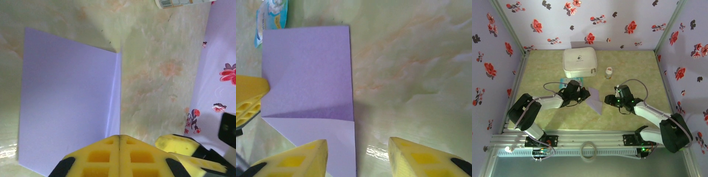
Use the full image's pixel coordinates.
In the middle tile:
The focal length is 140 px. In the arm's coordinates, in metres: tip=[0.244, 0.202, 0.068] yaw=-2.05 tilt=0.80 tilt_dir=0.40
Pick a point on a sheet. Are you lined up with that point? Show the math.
Sheet: pixel (310, 74)
Spot straight below the gripper: (394, 128)
Offset right in the picture ~ -0.081 m
Offset up in the picture ~ 0.057 m
Picture right, in the arm's axes = (cos(yaw), sin(yaw)) = (cos(-2.05), sin(-2.05)) = (-0.461, -0.887)
Picture up, in the arm's axes = (-sin(yaw), cos(yaw)) = (0.887, -0.461)
Move = offset right * picture right + offset up * picture up = -0.081 * (-0.461, -0.887) + 0.057 * (0.887, -0.461) = (0.088, 0.046) m
Goal = tip + move = (0.244, 0.202) + (0.088, 0.046) = (0.332, 0.248) m
Distance to move = sqrt(0.088**2 + 0.046**2) = 0.099 m
Lined up (within 0.02 m)? 0.099 >= 0.02, so no
